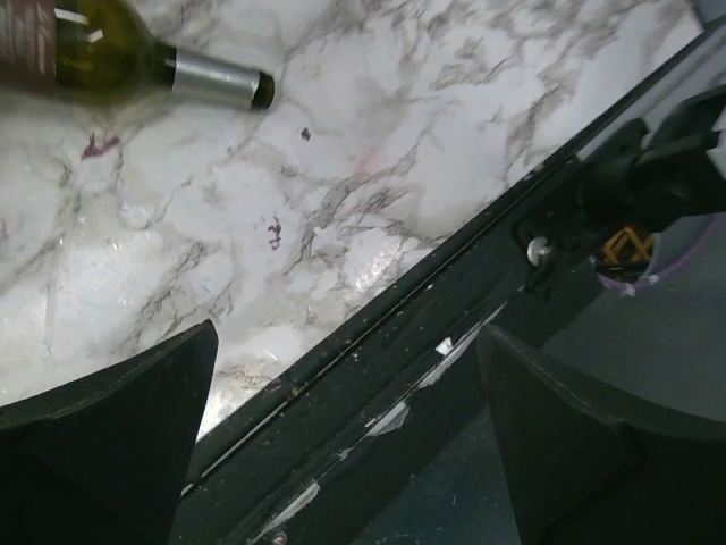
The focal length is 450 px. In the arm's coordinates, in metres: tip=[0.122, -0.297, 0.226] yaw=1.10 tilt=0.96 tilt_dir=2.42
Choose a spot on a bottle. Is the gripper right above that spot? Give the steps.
Bottle: at (92, 51)
Going straight down, the gripper lands at: (271, 312)
Error right in the image ≈ -0.107 m
Error up in the image ≈ 0.147 m
Image right, in the arm's axes = (cos(yaw), sin(yaw)) = (cos(1.10), sin(1.10)) = (0.454, 0.891)
Image up, in the arm's axes = (-sin(yaw), cos(yaw)) = (-0.891, 0.454)
Move = error right · image right + error up · image up = -0.107 · (0.454, 0.891) + 0.147 · (-0.891, 0.454) = (-0.180, -0.029) m
Goal = tip + move = (0.122, -0.297) + (-0.180, -0.029) = (-0.058, -0.326) m
Length of the move = √((-0.180)² + (-0.029)²) = 0.182 m
Lined up (within 0.02 m)? 0.182 ≥ 0.02, so no
